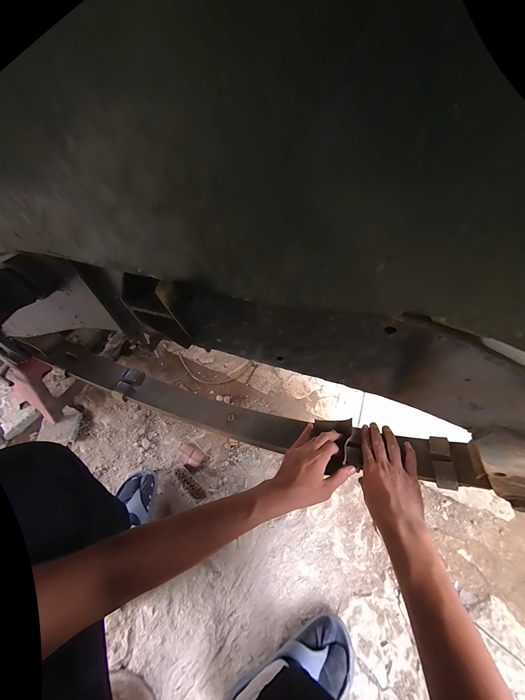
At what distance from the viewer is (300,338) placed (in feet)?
0.669

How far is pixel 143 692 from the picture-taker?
0.419m

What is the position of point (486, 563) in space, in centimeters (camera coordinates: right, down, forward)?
(54.9, 52.1, 56.4)

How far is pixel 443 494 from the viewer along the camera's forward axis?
0.652 meters

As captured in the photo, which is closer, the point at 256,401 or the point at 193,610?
the point at 193,610

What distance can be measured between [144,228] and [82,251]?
0.188 feet

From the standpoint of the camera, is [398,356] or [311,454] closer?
[398,356]

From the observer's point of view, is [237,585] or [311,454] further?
[237,585]

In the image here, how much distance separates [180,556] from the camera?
285 millimetres

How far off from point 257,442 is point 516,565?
0.717 metres

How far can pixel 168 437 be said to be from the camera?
0.699 metres

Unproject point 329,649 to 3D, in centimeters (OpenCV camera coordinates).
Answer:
(12.6, 56.8, 43.8)

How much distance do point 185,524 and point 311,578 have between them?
426 millimetres

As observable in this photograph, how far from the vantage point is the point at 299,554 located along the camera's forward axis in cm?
55.3

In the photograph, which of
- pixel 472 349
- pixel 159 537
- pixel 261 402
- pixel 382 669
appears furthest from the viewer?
pixel 261 402

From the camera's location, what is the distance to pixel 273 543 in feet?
1.858

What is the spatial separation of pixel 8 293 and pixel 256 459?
0.634 m

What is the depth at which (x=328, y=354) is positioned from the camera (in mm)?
211

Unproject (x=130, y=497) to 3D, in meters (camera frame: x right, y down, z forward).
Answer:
(-0.325, 0.363, 0.568)

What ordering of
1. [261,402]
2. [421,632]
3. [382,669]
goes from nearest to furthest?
[421,632]
[382,669]
[261,402]

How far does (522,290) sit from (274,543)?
681mm

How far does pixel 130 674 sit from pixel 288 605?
1.049ft

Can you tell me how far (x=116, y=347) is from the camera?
2.901 ft
